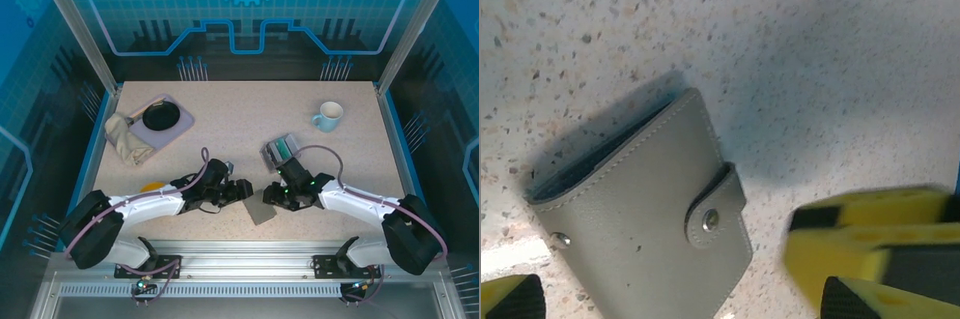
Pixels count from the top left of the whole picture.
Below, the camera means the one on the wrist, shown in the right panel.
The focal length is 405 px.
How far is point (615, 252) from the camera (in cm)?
14.2
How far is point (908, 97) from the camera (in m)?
0.36
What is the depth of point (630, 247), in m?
0.15
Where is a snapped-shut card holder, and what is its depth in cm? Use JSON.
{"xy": [647, 253], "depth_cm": 15.3}
